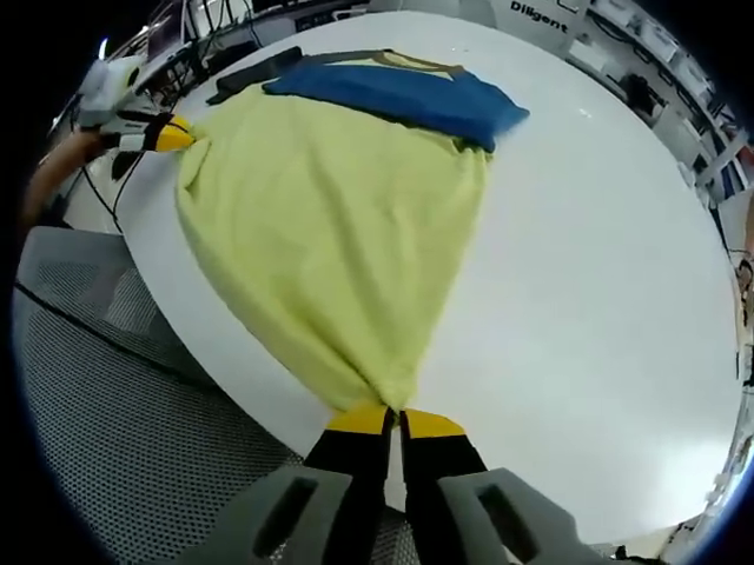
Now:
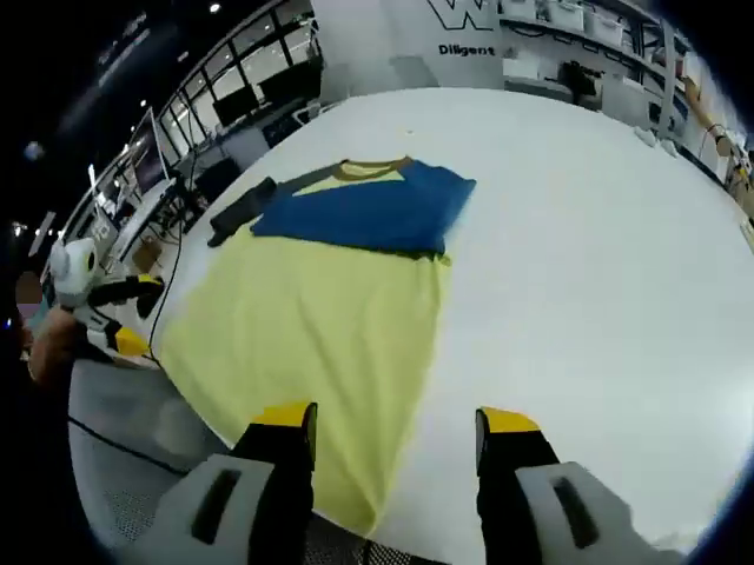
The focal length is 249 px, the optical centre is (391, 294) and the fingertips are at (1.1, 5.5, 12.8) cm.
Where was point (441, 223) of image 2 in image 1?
[491, 126]
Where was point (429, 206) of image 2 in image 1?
[479, 109]
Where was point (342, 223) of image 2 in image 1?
[375, 94]
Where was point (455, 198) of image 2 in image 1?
[507, 114]
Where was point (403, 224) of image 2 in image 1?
[449, 110]
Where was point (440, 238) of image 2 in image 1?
[489, 136]
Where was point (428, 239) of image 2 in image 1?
[476, 131]
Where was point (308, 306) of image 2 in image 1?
[322, 159]
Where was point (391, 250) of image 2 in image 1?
[431, 128]
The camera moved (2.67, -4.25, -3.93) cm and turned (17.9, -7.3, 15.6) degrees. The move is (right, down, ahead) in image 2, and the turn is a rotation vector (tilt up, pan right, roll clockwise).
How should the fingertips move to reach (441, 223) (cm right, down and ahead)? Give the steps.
Same point in image 1: (491, 126)
Lens distortion: too large to triangulate
Estimated depth ~ 24.8 cm
Right of the camera ~ 5.2 cm
Down from the camera ~ -7.5 cm
Offset = (right, down, depth) - fingertips = (5.2, -7.5, 24.8) - (1.1, 5.5, 12.8) = (4.1, -13.0, 12.0) cm
Between the fingers? no
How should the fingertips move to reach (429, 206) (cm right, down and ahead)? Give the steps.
Same point in image 1: (479, 109)
Lens distortion: too large to triangulate
Estimated depth ~ 27.1 cm
Right of the camera ~ 4.4 cm
Down from the camera ~ -10.2 cm
Offset = (right, down, depth) - fingertips = (4.4, -10.2, 27.1) - (1.1, 5.5, 12.8) = (3.3, -15.7, 14.3) cm
Between the fingers? no
